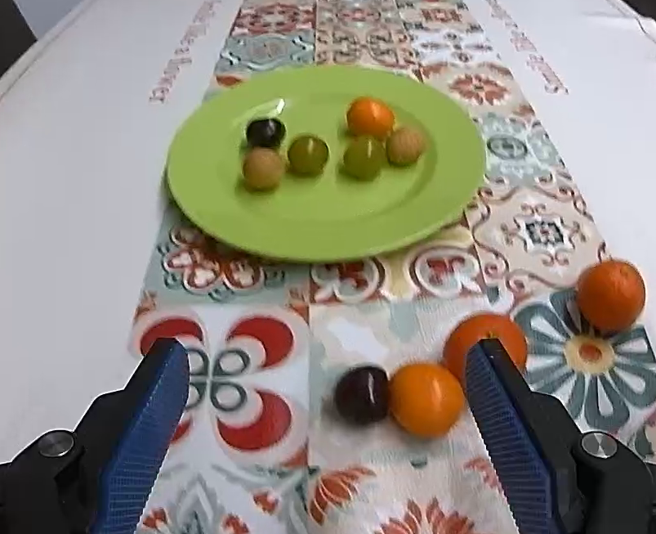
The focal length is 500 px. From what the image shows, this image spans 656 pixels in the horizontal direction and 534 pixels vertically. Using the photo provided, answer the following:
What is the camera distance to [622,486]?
64mm

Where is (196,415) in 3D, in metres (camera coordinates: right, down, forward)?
(-0.063, 0.073, 0.231)

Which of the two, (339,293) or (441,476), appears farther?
(339,293)

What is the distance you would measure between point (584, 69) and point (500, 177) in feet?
0.768

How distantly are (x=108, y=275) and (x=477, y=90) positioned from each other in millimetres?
339

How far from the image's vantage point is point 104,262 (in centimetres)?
29.7

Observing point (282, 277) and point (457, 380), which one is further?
point (282, 277)

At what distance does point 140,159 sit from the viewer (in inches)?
14.38

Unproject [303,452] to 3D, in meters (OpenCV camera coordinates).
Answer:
(-0.011, 0.085, 0.219)

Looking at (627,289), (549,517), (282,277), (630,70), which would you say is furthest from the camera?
(630,70)

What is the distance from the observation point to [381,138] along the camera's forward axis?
0.351 meters

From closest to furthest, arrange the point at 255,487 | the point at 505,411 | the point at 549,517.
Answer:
1. the point at 549,517
2. the point at 505,411
3. the point at 255,487

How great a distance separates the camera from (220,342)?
25.8 cm

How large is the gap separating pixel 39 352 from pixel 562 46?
0.573 metres

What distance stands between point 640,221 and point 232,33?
456 mm

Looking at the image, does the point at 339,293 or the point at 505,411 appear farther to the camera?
the point at 339,293

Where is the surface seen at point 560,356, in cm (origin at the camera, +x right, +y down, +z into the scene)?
(12.2, 5.0, 24.3)

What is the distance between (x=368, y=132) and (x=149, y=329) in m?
0.200

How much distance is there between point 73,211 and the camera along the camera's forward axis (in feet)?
1.083

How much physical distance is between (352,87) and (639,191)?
24.5cm

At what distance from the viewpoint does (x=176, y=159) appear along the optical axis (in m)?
0.329

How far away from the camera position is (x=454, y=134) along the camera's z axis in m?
0.343

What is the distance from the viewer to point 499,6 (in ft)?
1.852
